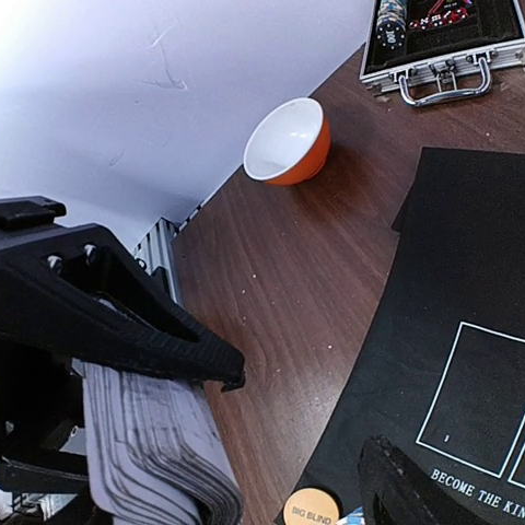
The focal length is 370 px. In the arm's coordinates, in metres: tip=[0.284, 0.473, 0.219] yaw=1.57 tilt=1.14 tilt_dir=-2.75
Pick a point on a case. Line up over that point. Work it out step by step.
Case: at (490, 41)
Going straight down, the gripper lands at: (259, 459)
Gap right in the picture ≈ 0.180 m
Gap up in the picture ≈ 0.324 m
Picture right, in the arm's axes = (cos(yaw), sin(yaw)) = (cos(1.57), sin(1.57)) = (0.001, 1.000)
Picture up, in the arm's axes = (-sin(yaw), cos(yaw)) = (-1.000, 0.001)
Move = gap right * picture right + gap up * picture up = 0.180 * (0.001, 1.000) + 0.324 * (-1.000, 0.001) = (-0.324, 0.180) m
New position = tip + move = (0.284, 0.473) + (-0.324, 0.180) = (-0.040, 0.653) m
Length of the move = sqrt((-0.324)^2 + 0.180^2) = 0.371 m
Already lined up (within 0.02 m)? 0.371 >= 0.02, so no
